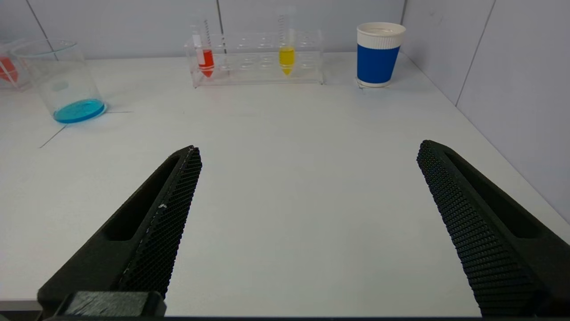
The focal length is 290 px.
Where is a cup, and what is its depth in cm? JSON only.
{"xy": [379, 38], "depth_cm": 44.3}
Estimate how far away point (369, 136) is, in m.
0.387
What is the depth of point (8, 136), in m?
0.412
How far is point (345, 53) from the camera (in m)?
0.648
